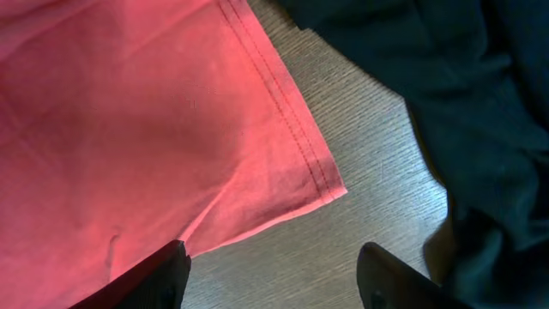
1. does the tool need to go right to center on the fabric at (x=163, y=145)
No.
2. Teleop check — nudging the hand 4.7 cm forward, would it still be short of the fabric at (x=163, y=145)?
Yes.
